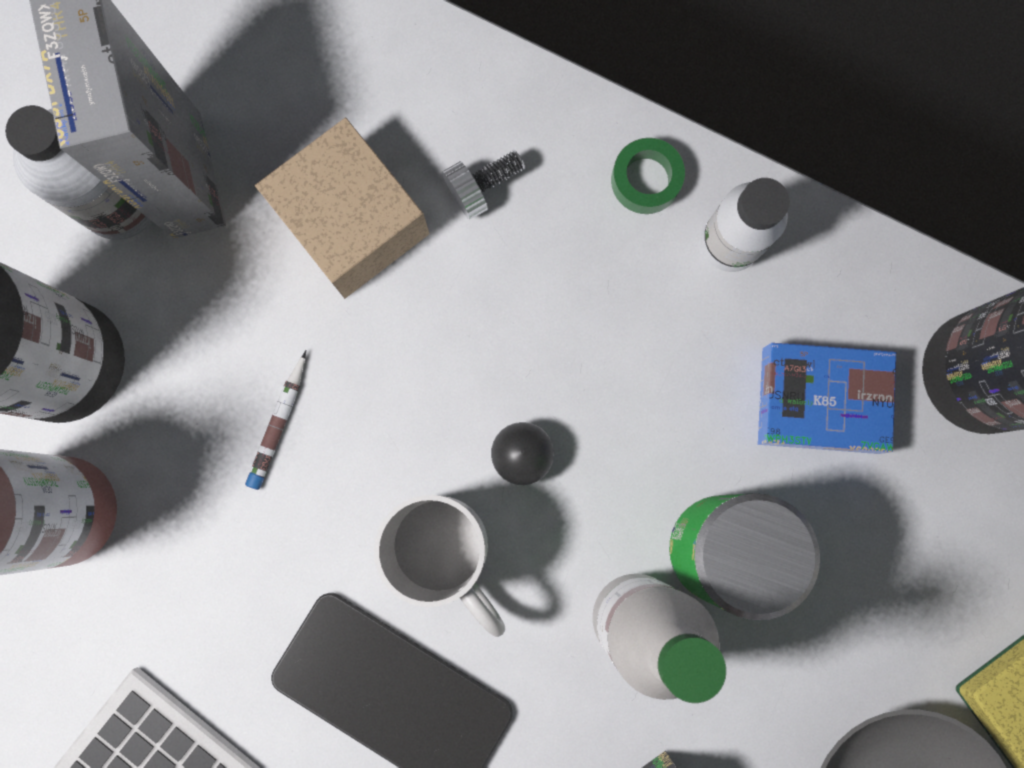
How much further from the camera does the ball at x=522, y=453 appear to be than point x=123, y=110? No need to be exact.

13cm

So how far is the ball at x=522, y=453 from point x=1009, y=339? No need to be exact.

30cm

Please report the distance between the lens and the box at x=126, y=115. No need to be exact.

56cm

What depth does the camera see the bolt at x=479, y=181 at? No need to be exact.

73cm

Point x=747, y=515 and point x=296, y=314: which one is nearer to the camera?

point x=747, y=515

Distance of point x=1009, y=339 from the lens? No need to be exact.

61cm

